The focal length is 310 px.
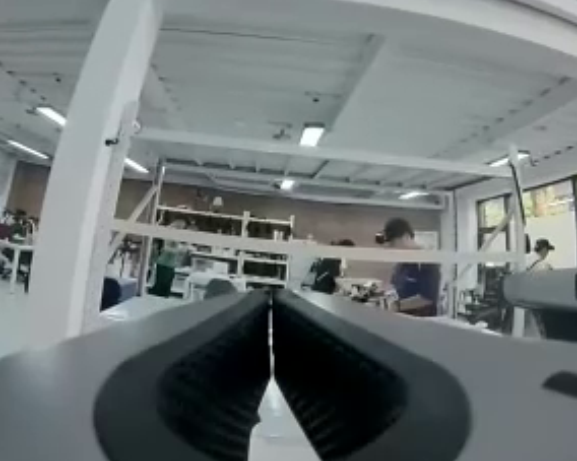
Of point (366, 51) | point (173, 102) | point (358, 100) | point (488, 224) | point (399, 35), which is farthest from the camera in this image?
point (488, 224)

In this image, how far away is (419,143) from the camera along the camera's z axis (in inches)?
156.73

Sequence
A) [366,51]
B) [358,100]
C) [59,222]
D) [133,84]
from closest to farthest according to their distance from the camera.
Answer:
[59,222] → [133,84] → [366,51] → [358,100]

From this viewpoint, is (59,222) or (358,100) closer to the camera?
(59,222)

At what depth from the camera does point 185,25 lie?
1.839 m

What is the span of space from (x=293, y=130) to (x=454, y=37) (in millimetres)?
2528

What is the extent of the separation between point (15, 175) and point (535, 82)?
886.7 cm

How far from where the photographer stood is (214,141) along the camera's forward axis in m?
1.285

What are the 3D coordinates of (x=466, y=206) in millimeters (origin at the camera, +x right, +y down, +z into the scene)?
(3989, -390, 6482)

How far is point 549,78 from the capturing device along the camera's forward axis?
2106 mm

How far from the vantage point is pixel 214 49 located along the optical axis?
216.0 cm

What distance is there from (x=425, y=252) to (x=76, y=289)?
1496 millimetres

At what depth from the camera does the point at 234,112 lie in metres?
3.380

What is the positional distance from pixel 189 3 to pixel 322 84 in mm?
1610

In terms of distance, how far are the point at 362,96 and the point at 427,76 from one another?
61.0 centimetres

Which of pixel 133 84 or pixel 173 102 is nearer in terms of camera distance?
pixel 133 84

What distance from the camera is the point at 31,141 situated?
485.6 centimetres

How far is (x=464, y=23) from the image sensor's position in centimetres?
131.6

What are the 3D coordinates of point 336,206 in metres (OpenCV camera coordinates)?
(1.025, -0.504, 6.594)

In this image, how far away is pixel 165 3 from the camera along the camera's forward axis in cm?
128.5

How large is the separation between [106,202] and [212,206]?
5.107 meters

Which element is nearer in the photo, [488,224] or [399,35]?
[399,35]

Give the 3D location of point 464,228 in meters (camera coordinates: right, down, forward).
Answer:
(3.888, 0.100, 6.485)
